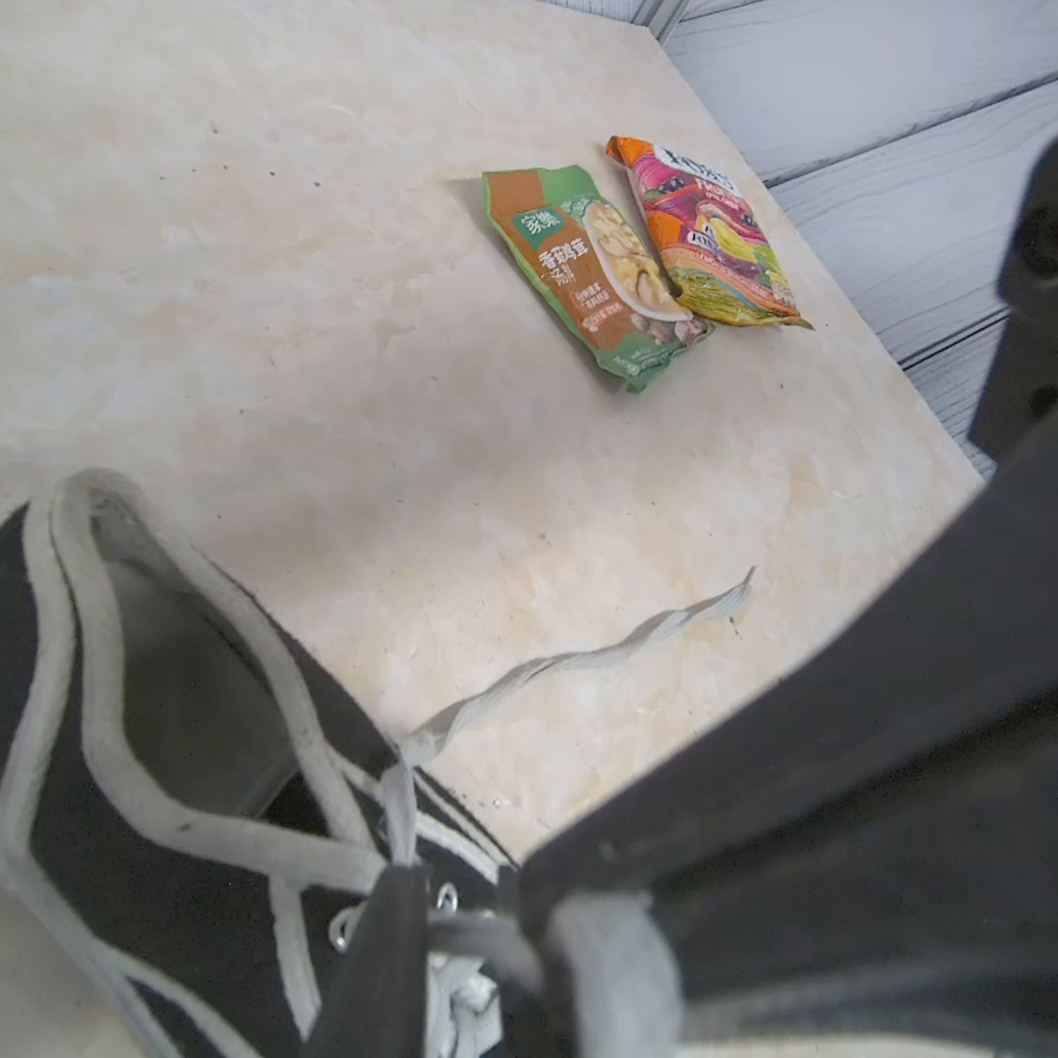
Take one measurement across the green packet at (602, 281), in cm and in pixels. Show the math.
Actual size ≈ 14.4 cm
Edges: (514, 170), (668, 364)
Apparent size = √((668 - 514)² + (364 - 170)²) = 248 px
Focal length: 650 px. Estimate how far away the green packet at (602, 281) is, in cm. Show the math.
Distance from the camera = focal length · actual size / apparent size = 650 · 14.4 / 248 = 37.7 cm
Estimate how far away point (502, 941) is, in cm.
7.1
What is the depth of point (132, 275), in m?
0.256
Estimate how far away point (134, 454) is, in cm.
22.3
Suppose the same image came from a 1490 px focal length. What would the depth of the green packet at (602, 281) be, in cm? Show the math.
Distance from the camera = focal length · actual size / apparent size = 1490 · 14.4 / 248 = 86.5 cm
